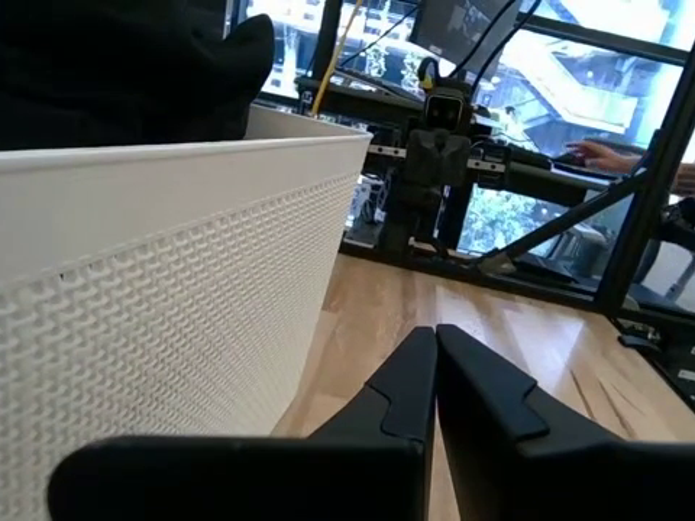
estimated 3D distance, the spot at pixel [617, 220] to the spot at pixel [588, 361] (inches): 11.2
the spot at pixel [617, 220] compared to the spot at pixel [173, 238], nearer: spot at pixel [173, 238]
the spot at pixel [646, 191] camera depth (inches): 27.0
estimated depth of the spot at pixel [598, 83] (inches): 111.2
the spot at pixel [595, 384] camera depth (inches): 20.4
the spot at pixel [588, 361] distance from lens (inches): 22.7
